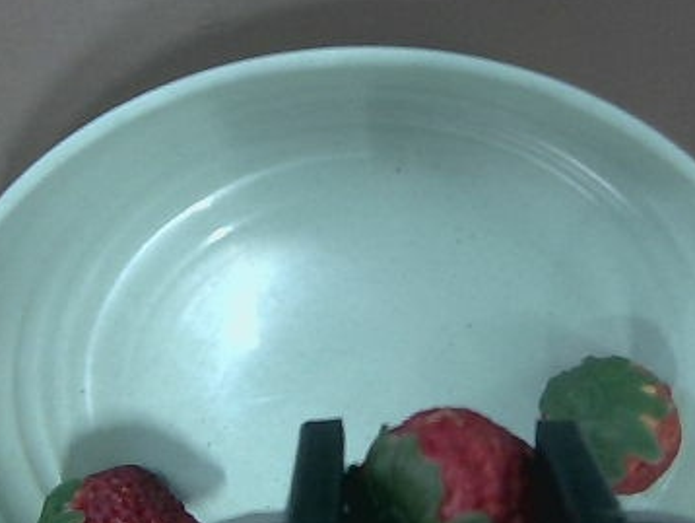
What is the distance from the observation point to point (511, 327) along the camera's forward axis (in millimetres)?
212

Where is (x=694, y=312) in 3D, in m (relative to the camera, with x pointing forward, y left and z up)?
(0.201, -0.077, -0.011)

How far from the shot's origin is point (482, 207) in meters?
0.195

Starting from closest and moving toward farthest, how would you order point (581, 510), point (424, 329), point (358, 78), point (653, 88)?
point (581, 510) < point (358, 78) < point (653, 88) < point (424, 329)

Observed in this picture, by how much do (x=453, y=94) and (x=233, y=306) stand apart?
0.072 metres

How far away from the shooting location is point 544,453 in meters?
0.142

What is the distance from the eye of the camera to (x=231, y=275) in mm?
204

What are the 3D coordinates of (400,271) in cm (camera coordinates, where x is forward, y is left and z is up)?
(20.5, -1.2, -0.2)

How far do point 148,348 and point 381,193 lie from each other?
67 millimetres

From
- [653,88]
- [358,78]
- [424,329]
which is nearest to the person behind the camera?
[358,78]

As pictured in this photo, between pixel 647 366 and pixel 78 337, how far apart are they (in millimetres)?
132

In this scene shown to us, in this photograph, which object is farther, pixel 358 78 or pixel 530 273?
pixel 530 273

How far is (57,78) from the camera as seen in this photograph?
7.40 inches

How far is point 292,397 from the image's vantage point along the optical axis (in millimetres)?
222

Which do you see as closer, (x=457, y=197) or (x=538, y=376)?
(x=457, y=197)

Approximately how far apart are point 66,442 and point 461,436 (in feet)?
0.385

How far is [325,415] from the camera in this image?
224 mm

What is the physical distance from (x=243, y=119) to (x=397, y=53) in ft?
0.109

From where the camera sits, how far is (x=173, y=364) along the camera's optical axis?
0.216 m

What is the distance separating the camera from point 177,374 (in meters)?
0.217

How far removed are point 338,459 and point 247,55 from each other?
0.088m

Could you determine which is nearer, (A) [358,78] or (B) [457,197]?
(A) [358,78]

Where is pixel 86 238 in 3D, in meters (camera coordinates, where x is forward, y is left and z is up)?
(0.191, 0.054, 0.005)
